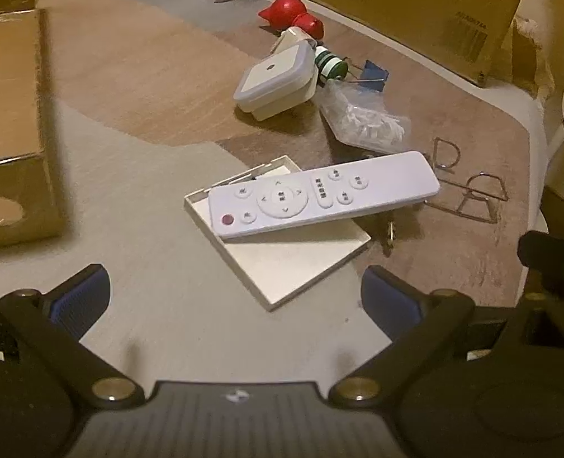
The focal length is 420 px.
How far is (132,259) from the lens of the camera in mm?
227

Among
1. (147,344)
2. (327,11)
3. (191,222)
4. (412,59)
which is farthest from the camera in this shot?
(327,11)

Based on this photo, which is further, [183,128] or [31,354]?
[183,128]

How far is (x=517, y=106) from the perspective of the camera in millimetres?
474

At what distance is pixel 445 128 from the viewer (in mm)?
394

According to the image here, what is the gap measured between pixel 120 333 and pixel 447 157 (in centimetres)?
31.0

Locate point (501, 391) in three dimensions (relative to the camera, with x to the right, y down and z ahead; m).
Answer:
(0.037, 0.028, 0.060)

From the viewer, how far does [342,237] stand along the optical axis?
0.27 metres

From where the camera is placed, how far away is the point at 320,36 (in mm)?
434

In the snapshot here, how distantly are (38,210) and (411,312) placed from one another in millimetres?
189

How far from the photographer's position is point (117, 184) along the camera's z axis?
0.842 feet

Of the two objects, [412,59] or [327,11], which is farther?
[327,11]

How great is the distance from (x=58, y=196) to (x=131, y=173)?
0.05 meters

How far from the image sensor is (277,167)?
29.9 centimetres

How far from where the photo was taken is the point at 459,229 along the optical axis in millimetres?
307

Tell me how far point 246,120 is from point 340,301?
16.7 cm

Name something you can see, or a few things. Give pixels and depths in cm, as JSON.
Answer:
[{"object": "flat square lid", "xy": [293, 261], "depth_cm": 24.9}, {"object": "glossy white remote", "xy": [323, 195], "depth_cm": 25.5}]

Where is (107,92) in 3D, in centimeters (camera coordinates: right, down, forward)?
(-14.4, -11.1, 31.0)
